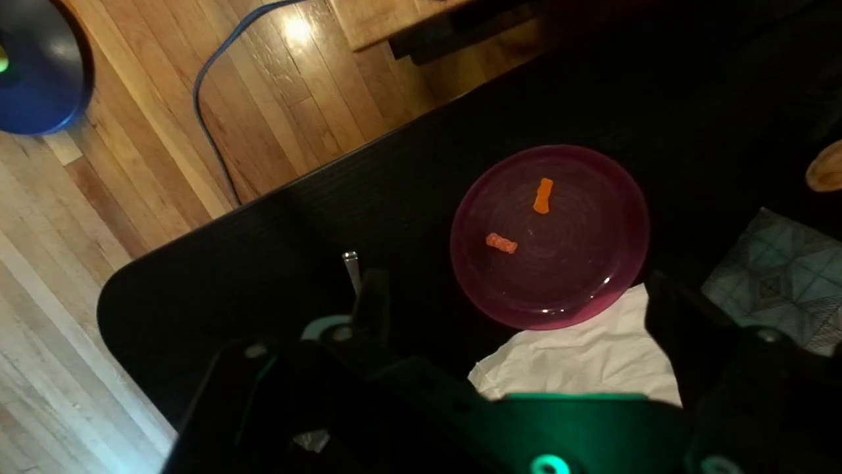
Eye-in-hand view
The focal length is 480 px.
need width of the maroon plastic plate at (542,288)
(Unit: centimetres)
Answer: 18.4 centimetres.
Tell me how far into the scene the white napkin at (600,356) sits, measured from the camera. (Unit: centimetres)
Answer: 51.3 centimetres.
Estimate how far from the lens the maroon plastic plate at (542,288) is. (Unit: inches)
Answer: 19.2 inches.
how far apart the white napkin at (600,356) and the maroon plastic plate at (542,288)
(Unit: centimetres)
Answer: 10.5 centimetres.
